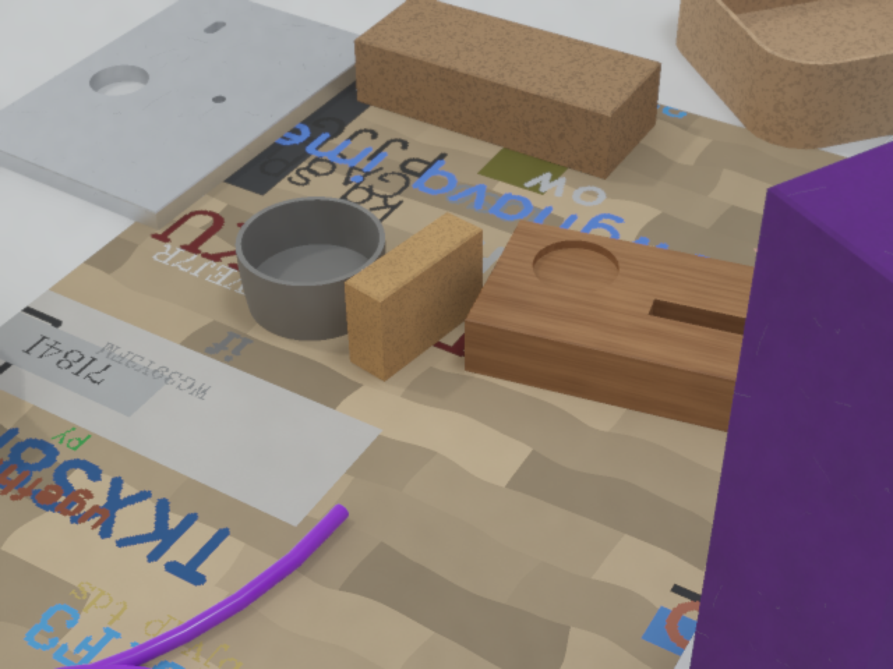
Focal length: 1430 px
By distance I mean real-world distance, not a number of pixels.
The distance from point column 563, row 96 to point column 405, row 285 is 13 centimeters.
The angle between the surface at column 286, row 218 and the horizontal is 89°.
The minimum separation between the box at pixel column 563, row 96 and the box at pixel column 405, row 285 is 9 centimeters.
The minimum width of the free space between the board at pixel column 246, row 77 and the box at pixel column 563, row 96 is 1 centimeter.
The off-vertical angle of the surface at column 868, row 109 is 0°.
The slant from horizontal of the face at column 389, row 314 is 90°.
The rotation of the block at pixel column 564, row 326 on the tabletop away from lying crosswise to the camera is 20°.
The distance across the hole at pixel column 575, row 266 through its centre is 3 centimeters.
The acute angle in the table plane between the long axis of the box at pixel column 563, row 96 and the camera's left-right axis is 31°.
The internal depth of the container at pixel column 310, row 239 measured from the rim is 2 centimeters.
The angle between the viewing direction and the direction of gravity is 50°.
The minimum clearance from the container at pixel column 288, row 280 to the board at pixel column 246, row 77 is 5 centimeters.
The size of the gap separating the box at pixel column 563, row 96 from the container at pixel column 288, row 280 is 9 centimeters.
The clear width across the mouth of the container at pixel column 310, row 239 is 5 centimeters.
